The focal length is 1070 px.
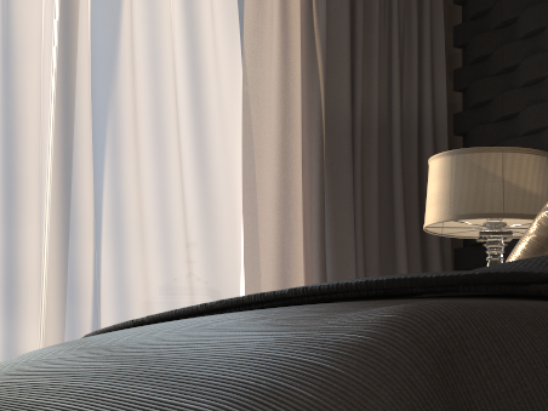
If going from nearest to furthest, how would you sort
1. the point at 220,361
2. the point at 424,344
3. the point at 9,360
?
1. the point at 424,344
2. the point at 220,361
3. the point at 9,360

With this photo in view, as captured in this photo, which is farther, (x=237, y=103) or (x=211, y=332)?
(x=237, y=103)

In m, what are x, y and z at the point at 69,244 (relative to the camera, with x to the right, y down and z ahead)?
(-0.68, 0.14, 3.88)

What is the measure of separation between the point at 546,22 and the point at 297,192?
118 centimetres

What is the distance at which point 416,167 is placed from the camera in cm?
461

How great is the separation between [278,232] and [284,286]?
0.72 ft

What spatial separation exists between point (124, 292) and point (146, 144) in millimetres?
554

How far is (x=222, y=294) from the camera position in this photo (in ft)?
13.6

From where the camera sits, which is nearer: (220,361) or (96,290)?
(220,361)

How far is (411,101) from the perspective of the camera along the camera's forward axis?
468 cm

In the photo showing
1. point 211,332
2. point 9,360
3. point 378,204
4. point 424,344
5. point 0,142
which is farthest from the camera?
point 378,204

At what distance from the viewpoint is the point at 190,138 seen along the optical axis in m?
4.21

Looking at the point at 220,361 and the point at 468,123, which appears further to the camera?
the point at 468,123

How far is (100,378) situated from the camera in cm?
96

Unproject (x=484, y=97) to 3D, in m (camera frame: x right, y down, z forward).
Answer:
(0.87, -0.46, 4.42)

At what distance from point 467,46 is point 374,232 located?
93cm

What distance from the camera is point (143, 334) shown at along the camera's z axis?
1108mm

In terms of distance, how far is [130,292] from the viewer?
3.95m

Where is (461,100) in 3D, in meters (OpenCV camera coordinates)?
(0.84, -0.48, 4.77)

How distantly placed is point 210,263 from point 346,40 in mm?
1110

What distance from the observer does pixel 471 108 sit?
456cm

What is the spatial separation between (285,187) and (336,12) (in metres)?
0.81

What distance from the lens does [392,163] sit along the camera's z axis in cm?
455
